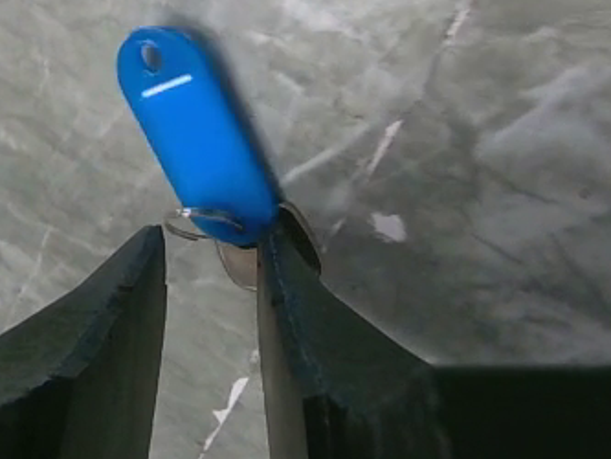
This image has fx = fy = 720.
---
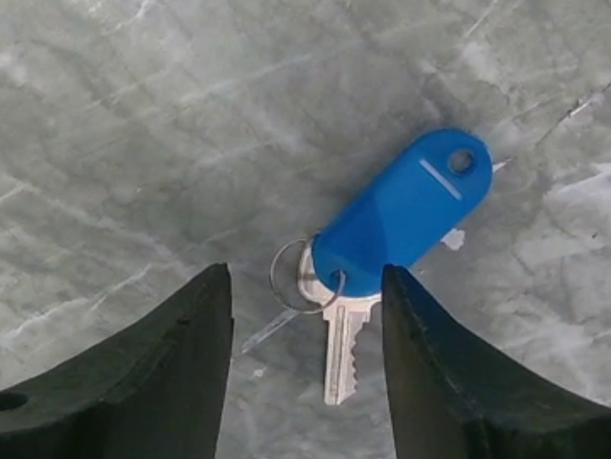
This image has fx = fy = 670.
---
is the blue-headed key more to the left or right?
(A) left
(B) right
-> (B) right
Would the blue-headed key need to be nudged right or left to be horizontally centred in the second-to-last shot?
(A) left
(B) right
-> (B) right
